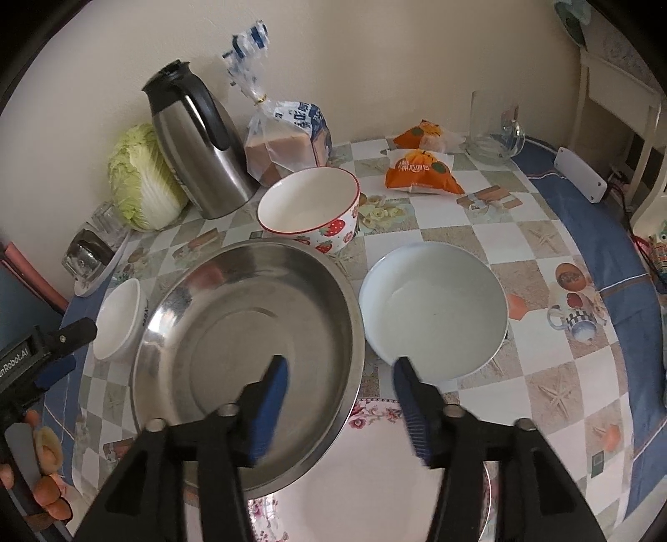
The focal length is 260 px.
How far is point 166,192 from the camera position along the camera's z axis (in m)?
0.35

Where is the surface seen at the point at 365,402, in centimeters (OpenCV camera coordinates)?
(2.0, 7.8, 17.1)

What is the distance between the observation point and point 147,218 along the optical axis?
0.36 m

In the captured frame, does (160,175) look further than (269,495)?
Yes

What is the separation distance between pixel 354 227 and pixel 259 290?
12.0 centimetres

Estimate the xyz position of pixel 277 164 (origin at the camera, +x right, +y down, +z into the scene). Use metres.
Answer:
(-0.089, -0.188, 0.332)

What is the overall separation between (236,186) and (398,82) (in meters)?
0.34

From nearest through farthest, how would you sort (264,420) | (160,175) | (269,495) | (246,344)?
(264,420)
(269,495)
(246,344)
(160,175)

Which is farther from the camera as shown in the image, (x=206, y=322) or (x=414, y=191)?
(x=414, y=191)

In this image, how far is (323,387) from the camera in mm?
181

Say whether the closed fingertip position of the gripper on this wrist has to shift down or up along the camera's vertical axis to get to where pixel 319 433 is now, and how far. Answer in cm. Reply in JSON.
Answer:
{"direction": "down", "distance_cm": 5.0}

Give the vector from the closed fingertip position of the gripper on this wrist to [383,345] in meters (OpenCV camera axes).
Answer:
(0.032, 0.002, 0.056)

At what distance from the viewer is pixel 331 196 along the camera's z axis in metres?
0.29

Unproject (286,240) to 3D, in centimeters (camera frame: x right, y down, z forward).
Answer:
(-4.8, -4.9, 22.9)

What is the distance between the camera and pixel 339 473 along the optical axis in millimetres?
164

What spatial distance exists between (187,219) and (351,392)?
0.45m

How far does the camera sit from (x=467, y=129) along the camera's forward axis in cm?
39.3

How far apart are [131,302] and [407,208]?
40.0 centimetres

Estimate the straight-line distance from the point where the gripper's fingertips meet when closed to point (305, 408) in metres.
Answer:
0.07

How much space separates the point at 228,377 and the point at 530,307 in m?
0.30

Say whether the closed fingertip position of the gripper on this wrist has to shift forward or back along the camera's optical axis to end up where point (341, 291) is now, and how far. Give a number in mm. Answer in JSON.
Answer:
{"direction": "forward", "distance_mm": 57}

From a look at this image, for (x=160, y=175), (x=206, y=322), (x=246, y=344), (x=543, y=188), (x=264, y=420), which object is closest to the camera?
(x=264, y=420)

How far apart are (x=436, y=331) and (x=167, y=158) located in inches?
16.93

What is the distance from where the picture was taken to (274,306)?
0.760ft

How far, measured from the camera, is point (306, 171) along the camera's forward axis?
28.5 cm

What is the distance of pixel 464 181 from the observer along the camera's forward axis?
316 mm
